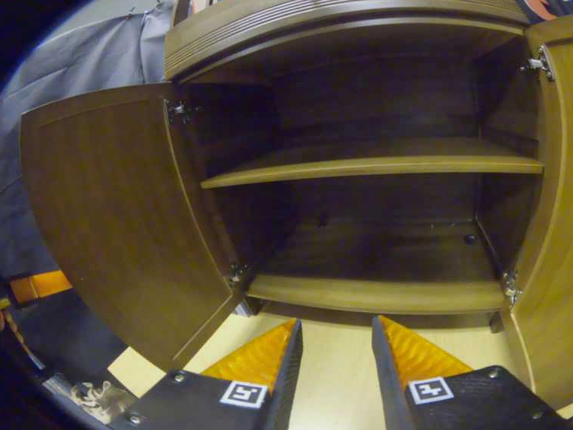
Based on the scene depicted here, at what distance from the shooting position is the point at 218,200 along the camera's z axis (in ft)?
1.37

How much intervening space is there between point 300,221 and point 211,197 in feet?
1.23

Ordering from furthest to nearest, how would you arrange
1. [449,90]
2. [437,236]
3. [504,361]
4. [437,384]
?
[437,236] → [449,90] → [504,361] → [437,384]

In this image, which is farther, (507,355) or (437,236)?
(437,236)

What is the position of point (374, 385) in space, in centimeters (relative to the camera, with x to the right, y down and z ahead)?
(12.7, 32.1, 28.8)

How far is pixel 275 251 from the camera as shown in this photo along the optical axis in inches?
23.44

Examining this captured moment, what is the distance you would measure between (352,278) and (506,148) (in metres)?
0.39

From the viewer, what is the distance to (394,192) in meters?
0.58

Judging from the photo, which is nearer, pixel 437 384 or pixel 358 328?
pixel 437 384

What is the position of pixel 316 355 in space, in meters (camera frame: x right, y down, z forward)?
(0.043, 0.300, 0.386)

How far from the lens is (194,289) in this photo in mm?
351

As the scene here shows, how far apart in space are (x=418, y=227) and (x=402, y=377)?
1.920 feet

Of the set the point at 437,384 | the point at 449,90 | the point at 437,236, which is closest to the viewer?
the point at 437,384

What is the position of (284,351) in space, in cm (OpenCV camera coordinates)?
(-0.4, 7.5, 10.2)

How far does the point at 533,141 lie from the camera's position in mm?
166

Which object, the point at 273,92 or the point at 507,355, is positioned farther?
the point at 273,92

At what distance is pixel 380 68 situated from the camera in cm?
43.2

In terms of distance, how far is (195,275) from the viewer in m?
0.36

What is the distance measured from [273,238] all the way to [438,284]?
391mm

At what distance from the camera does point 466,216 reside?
525 millimetres

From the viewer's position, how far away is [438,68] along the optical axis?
37.0cm

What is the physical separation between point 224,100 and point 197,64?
0.444 ft

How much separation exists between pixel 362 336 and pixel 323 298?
0.12 meters
